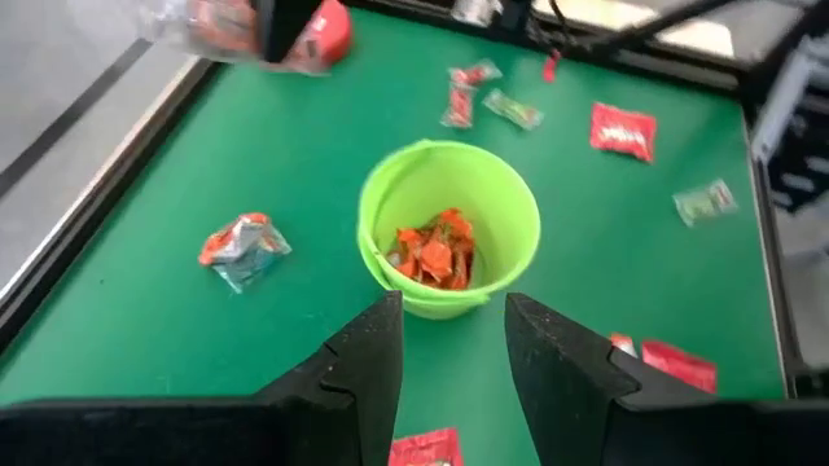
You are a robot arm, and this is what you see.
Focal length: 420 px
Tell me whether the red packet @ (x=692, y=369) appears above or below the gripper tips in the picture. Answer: below
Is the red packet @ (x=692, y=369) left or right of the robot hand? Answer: right
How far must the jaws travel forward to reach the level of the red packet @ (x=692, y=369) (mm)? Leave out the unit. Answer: 234
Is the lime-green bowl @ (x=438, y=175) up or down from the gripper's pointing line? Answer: down
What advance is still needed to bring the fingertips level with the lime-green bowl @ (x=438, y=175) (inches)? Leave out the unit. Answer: 11.9
